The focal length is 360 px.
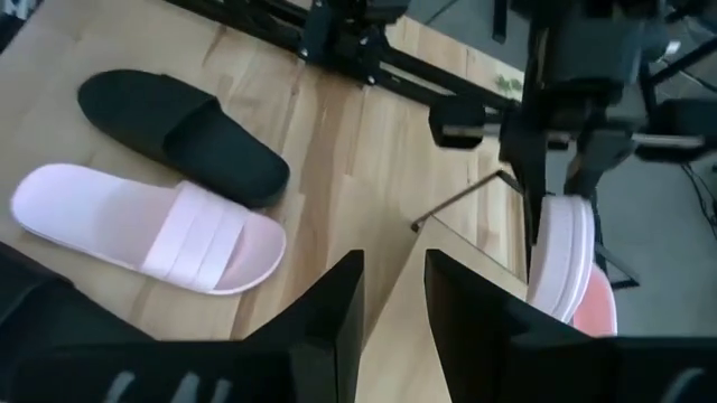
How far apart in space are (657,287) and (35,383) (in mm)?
2754

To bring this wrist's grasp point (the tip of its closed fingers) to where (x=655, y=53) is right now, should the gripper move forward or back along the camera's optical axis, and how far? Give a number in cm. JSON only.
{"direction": "forward", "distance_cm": 10.7}

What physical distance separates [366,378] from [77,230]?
1.045ft

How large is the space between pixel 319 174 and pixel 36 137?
0.309 metres

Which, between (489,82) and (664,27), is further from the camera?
(489,82)

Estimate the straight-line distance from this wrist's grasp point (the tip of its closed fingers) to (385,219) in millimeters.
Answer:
395

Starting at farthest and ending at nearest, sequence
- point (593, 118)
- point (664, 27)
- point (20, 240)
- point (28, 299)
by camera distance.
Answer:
point (20, 240), point (28, 299), point (593, 118), point (664, 27)

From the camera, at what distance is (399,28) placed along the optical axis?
2.124 ft

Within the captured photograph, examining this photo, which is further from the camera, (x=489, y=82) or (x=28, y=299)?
(x=489, y=82)

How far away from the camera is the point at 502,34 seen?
8.029 feet

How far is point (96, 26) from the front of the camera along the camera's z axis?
44.4 centimetres

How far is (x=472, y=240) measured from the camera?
1.799 feet

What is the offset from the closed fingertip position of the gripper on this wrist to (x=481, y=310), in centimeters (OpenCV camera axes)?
(1.2, 0.2, -4.1)

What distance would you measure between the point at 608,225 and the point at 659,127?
7.465 feet

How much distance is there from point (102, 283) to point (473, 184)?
51.0cm

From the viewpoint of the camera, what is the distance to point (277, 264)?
40.3cm

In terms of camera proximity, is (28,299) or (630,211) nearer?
(28,299)

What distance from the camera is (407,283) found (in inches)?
17.01

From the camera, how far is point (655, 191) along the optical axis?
244.2 cm

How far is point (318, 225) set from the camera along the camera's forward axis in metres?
0.465

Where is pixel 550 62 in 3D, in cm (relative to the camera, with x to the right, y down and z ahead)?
(12.4, -9.3, 23.8)

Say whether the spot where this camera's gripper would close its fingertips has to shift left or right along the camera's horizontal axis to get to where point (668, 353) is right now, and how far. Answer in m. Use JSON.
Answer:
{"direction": "right", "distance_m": 0.019}

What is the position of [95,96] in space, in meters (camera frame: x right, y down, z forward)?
(-0.289, -0.114, 0.387)

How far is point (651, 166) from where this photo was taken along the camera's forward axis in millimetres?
2535

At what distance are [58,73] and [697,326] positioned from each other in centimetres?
300.9

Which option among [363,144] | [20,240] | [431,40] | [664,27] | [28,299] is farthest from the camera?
[431,40]

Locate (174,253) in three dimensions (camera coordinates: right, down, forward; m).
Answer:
(-0.179, 0.048, 0.340)
